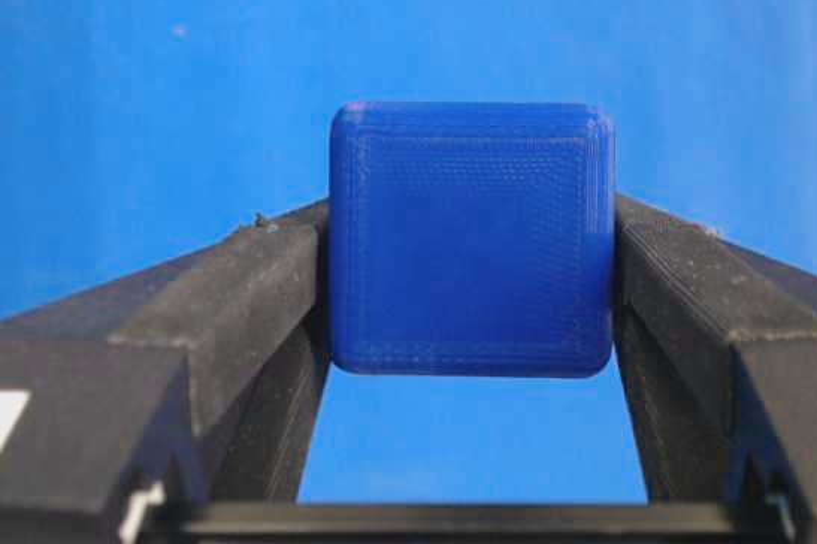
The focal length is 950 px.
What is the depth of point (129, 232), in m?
0.38
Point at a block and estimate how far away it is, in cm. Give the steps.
Location: (472, 208)
Endpoints: (330, 238), (613, 240)
Size in the image = √((613 − 330)² + (240 − 238)²) = 283 px
Physical size ≈ 4.0 cm
Distance from the camera = focal length × physical size / size in the image = 950 × 4.0 / 283 = 13.4 cm
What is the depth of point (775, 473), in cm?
8.5
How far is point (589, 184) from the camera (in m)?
0.14
